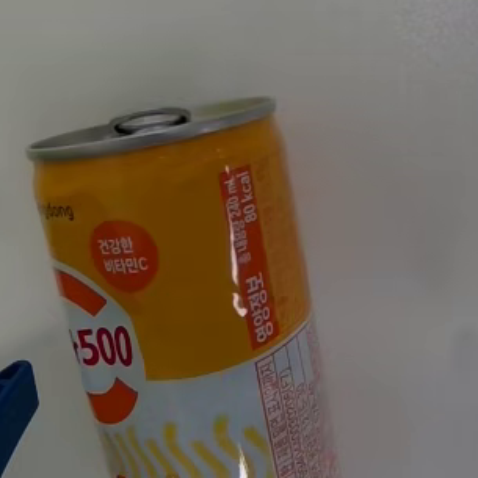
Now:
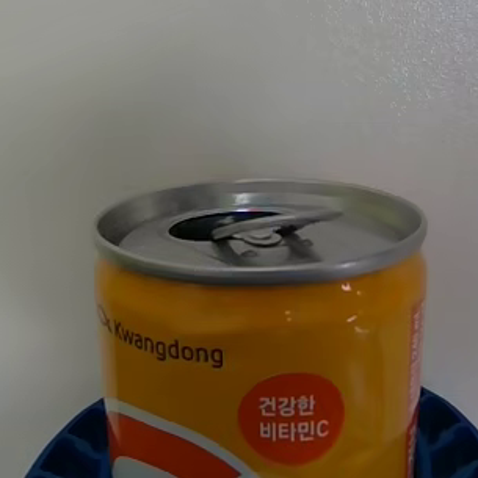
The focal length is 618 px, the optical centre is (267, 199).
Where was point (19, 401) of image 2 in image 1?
[31, 304]
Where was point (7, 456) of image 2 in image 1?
[23, 353]
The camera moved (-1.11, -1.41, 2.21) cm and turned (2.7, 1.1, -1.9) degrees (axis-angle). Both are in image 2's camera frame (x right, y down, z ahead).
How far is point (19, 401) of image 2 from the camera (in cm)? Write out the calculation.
In image 1: (31, 304)
Lens distortion: small
With the camera's turn undone = (31, 304) rotated by (-2.7, -1.1, 1.9) degrees = (11, 327)
Parallax in y = 327 - 401 = -74 px
Pixels from centre = 327 - 199 = 128 px
Depth = (focal length * move down - pixels from centre * move ahead) / parallax = (618 * (-1.41) - 128 * 2.21) / (-74) = (-871.38 - 282.88) / (-74) = -1154.26 / (-74) = 15.6 cm
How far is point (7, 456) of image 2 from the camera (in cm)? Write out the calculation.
In image 1: (23, 353)
Lens distortion: small
With the camera's turn undone = (23, 353) rotated by (-2.7, -1.1, 1.9) degrees = (0, 377)
Parallax in y = 377 - 456 = -79 px
Pixels from centre = 377 - 199 = 178 px
Depth = (focal length * move down - pixels from centre * move ahead) / parallax = (618 * (-1.41) - 178 * 2.21) / (-79) = (-871.38 - 393.38) / (-79) = -1264.76 / (-79) = 16.0 cm
